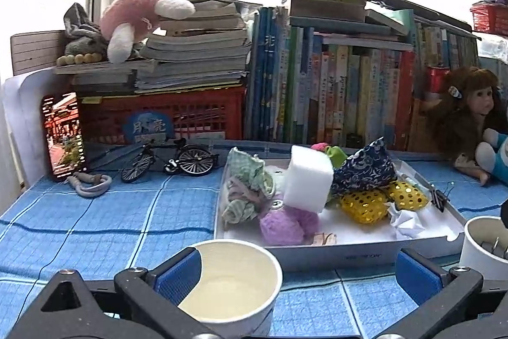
(1) With col = 1 - int(2 * x / width), which index would the blue checked cloth near column 144, row 221 get, column 0 or column 1?
Solution: Column 1.
(2) To drag the paper cup near column 482, row 229 away from the white foam cube near column 310, row 168, should I pull it rightward in the picture?
Solution: Yes.
(3) In OpenGL-style texture coordinates with v = 0 at the bottom of the image, which has the smaller v, the paper cup near column 482, row 229 or the white foam cube near column 310, row 168?
Solution: The paper cup.
(4) If a scanner swept across the photo starting from its left edge, which would it reach first, the white foam cube near column 310, row 168 or the paper cup near column 482, row 229?
Solution: The white foam cube.
(5) Does dragging the blue checked cloth near column 144, row 221 leftward take it away from the middle of the image?
Solution: Yes.
